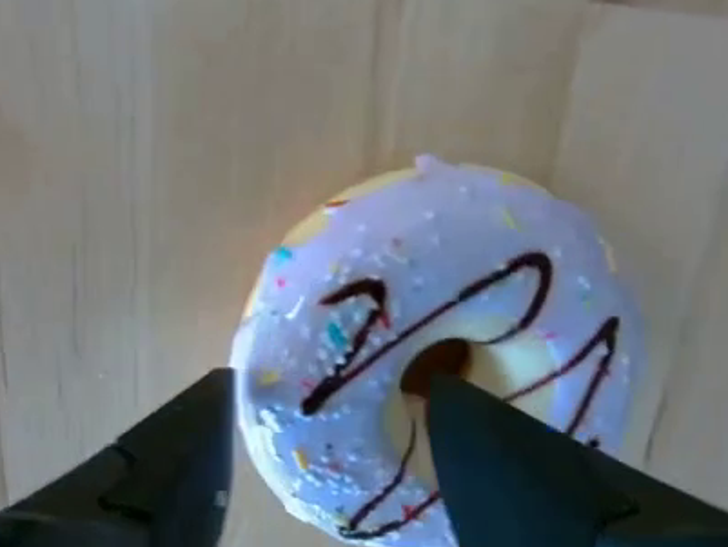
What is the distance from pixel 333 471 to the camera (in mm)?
106

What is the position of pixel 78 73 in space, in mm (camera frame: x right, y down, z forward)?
(-57, -40, 112)

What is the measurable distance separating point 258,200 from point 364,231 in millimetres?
36

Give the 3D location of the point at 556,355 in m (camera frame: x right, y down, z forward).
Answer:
(0.037, 0.016, 0.120)

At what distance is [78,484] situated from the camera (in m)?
0.058

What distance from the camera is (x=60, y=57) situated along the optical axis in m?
0.110

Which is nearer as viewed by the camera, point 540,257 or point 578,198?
point 540,257

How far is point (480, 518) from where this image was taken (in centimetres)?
8.6

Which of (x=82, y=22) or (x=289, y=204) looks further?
(x=289, y=204)

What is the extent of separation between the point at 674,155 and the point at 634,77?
0.074 feet

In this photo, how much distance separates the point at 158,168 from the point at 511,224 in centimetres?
7.1

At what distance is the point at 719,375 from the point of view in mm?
177

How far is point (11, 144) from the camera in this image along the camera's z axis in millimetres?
111

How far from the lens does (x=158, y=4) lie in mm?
113

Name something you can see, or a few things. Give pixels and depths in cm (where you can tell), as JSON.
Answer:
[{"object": "ring", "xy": [322, 360]}, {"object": "pink-iced donut", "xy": [523, 331], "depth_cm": 11.6}]

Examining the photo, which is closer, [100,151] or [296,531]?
[100,151]

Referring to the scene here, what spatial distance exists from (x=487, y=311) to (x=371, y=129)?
48 mm

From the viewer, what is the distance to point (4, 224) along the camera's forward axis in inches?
4.51
